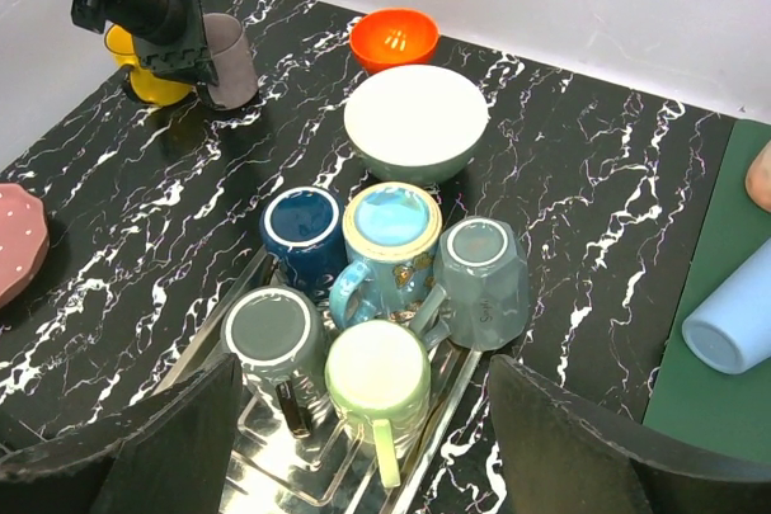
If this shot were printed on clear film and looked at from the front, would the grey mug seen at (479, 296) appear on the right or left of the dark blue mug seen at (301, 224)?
right

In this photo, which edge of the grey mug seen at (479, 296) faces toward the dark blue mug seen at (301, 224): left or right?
left

